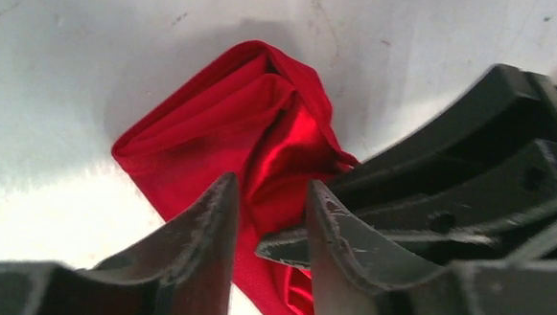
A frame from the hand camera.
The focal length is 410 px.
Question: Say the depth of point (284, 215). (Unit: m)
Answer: 0.187 m

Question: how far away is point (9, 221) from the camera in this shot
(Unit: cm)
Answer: 13.8 cm

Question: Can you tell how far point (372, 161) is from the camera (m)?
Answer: 0.177 m

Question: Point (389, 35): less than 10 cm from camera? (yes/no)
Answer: No

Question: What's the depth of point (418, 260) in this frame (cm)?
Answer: 7.7 cm

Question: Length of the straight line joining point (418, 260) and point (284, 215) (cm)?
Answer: 11.2 cm

